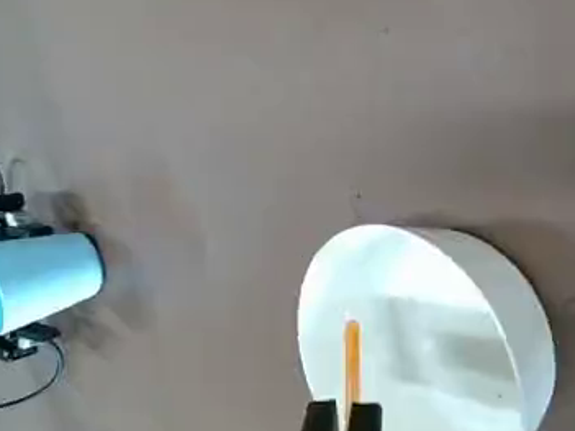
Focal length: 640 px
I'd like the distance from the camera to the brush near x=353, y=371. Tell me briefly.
Somewhere near 19.7 cm.
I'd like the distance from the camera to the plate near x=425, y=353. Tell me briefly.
Somewhere near 28.8 cm.
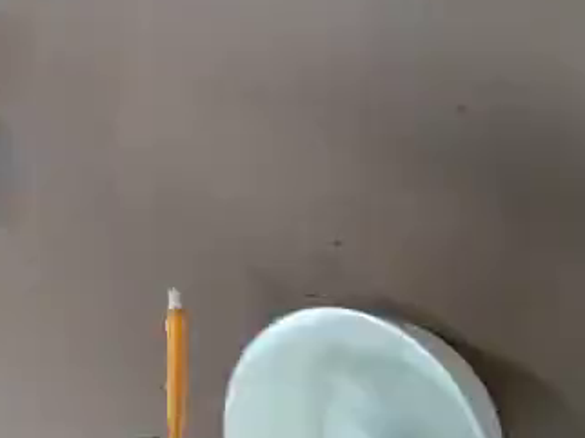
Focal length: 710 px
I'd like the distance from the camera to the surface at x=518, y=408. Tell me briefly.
Somewhere near 28.6 cm.
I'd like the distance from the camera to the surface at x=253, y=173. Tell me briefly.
Somewhere near 35.4 cm.
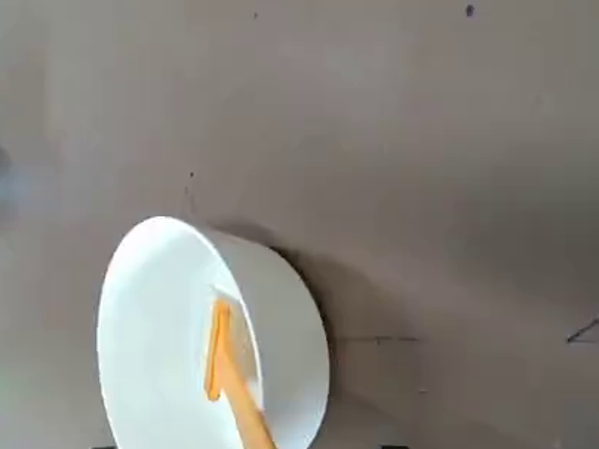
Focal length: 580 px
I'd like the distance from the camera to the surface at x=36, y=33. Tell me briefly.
Somewhere near 42.9 cm.
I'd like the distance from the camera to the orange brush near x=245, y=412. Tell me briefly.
Somewhere near 18.6 cm.
